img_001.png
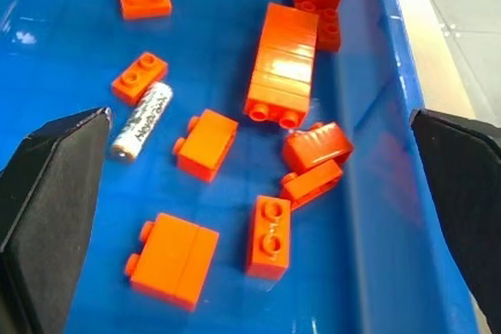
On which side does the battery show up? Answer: left
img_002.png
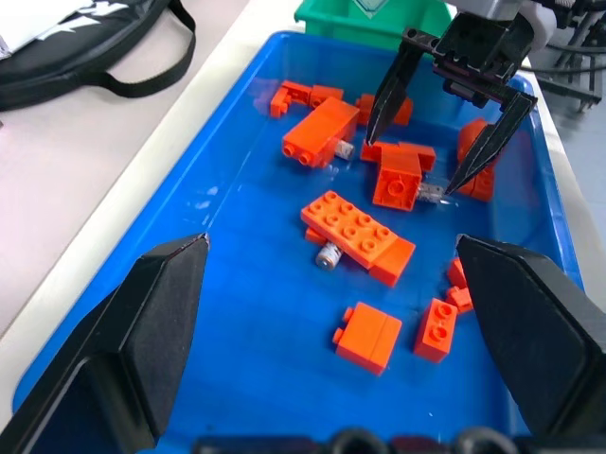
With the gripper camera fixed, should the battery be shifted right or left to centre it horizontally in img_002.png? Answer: left
